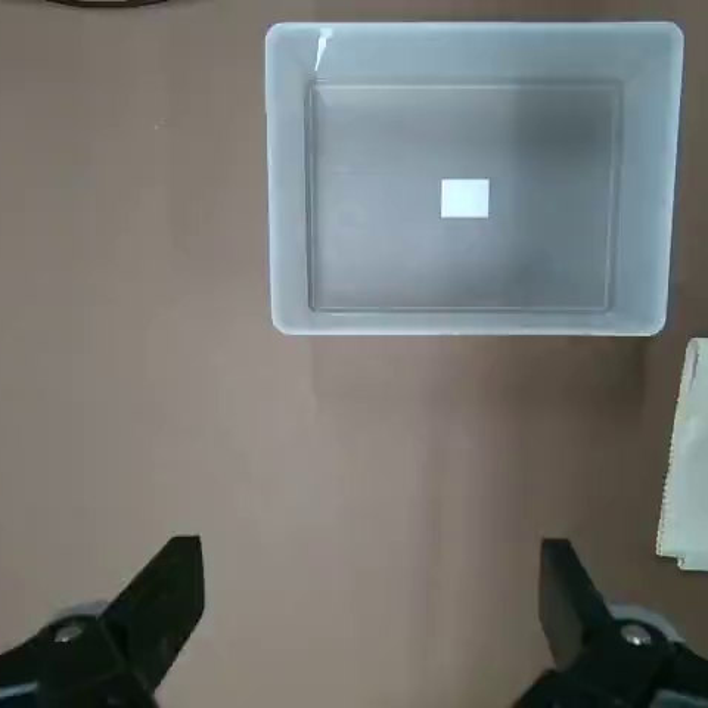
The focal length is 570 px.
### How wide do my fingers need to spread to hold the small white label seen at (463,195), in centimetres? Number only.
4.6

